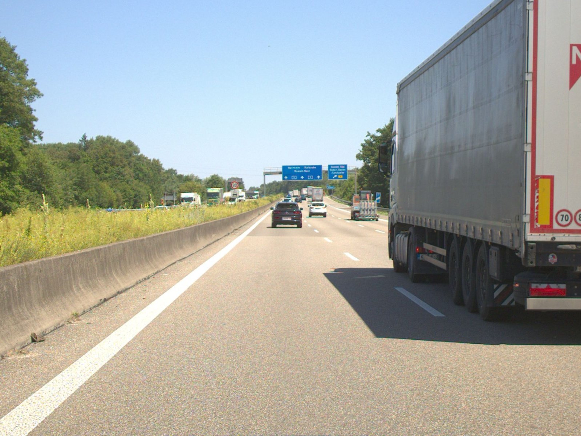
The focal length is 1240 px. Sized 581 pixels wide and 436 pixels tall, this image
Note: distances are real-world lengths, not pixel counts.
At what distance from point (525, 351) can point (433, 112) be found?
9.39 m

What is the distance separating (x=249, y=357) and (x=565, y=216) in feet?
11.8

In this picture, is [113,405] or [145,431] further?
[113,405]

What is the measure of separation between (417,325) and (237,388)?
6.14 metres

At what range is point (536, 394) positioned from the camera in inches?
418

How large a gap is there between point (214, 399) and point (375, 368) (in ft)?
8.14

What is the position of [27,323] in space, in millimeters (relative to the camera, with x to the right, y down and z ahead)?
(-2880, 1152, 13606)

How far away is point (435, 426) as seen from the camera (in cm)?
908

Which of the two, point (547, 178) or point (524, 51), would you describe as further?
point (524, 51)

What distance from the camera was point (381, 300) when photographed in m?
21.1

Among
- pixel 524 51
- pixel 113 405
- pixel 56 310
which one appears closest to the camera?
pixel 113 405

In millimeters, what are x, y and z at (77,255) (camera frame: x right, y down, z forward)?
(-3116, 544, 18172)

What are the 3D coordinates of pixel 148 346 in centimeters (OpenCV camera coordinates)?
(-160, 144, 1399)

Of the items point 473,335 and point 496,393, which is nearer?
point 496,393

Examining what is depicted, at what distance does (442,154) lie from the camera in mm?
21150

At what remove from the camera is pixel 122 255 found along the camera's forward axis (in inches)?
860

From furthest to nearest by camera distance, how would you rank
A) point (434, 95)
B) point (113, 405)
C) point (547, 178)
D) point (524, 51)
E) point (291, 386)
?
point (434, 95) > point (524, 51) > point (547, 178) > point (291, 386) > point (113, 405)

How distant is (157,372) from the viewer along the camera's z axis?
1182 centimetres

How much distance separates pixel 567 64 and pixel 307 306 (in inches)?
333

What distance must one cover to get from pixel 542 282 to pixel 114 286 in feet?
27.6

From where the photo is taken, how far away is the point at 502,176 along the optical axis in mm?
15041

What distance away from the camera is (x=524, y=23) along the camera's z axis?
1402cm

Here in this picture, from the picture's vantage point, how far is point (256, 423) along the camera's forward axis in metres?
9.10
